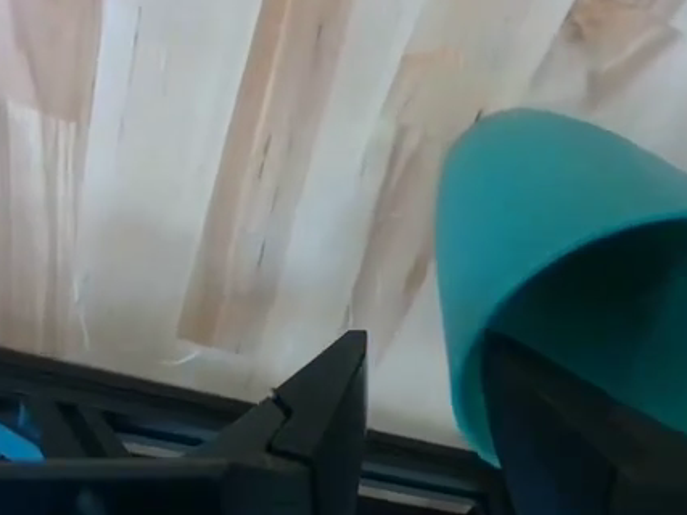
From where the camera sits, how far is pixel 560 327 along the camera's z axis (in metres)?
0.16

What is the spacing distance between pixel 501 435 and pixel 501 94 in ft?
0.41

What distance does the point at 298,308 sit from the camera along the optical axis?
221mm

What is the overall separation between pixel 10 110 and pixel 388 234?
133 millimetres

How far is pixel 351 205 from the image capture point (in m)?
0.20

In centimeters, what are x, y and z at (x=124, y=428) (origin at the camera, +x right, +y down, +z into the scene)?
(-9.6, 7.5, 23.4)

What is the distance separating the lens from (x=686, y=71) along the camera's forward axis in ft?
0.56

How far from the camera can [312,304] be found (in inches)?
8.67

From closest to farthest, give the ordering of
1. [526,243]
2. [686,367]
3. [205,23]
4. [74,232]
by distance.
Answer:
[526,243] → [686,367] → [205,23] → [74,232]

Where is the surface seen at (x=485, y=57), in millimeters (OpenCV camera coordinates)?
(47, -66, 169)

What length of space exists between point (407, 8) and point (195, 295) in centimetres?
13.4

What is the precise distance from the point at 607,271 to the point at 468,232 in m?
0.07

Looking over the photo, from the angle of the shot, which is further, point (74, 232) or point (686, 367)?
point (74, 232)

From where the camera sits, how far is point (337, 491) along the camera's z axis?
0.232 ft

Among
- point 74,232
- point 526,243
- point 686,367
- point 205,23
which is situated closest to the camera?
point 526,243

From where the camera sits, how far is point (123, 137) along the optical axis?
180mm

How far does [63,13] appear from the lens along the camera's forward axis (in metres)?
0.16

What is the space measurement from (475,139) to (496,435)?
101mm

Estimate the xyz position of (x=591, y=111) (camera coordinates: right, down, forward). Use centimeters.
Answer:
(8.8, -5.2, 17.9)

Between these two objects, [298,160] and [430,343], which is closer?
[298,160]

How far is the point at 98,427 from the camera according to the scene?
23.0 centimetres

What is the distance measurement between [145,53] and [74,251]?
0.08 metres
